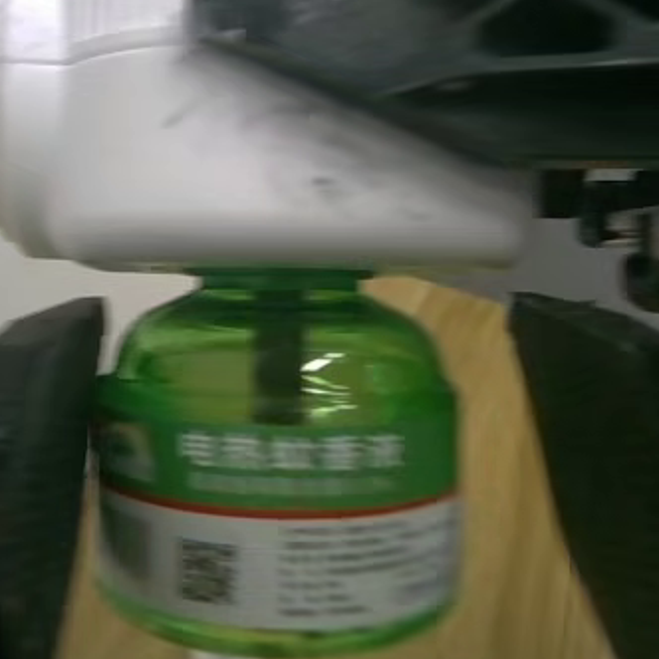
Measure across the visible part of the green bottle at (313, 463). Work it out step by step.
Real span ≈ 3.9 cm
Edges: (98, 463), (455, 463)
Span in the image = 455 - 98 = 357 px
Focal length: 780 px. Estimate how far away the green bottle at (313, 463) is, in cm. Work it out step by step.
Distance from the camera = focal length * real span / span in the image = 780 * 3.9 / 357 = 8.5 cm
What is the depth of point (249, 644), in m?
0.077
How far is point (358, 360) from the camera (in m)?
0.081
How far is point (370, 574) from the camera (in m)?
0.079
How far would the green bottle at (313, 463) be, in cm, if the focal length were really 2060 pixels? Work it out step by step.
Distance from the camera = focal length * real span / span in the image = 2060 * 3.9 / 357 = 22.5 cm
